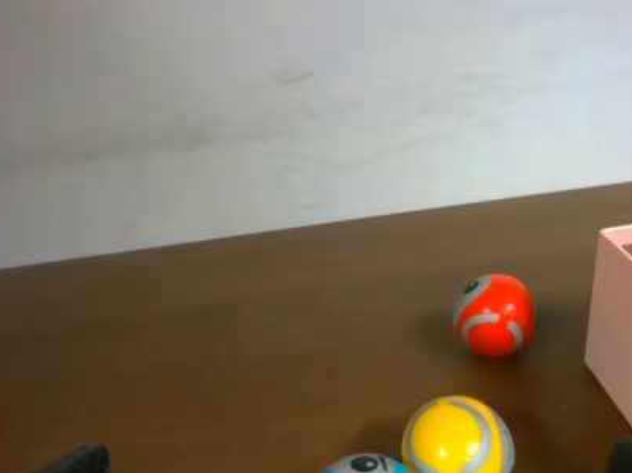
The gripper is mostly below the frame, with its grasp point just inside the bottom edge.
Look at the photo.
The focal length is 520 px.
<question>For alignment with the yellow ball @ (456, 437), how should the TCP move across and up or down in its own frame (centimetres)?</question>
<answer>The sideways and vertical offset from the gripper's axis to the yellow ball @ (456, 437) is 4.4 centimetres right and 10.4 centimetres down.</answer>
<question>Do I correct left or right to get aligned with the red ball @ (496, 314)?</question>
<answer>Right, as far as I can tell.</answer>
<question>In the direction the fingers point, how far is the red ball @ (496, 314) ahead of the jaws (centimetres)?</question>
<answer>Approximately 23.4 centimetres.</answer>
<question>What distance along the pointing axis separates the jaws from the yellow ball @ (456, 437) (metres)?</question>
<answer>0.121 metres in the pointing direction.</answer>
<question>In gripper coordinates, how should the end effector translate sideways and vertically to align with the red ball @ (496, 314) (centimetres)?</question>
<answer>To line the gripper up with the red ball @ (496, 314) in its own frame, it should move 8.8 centimetres right and 9.8 centimetres down.</answer>
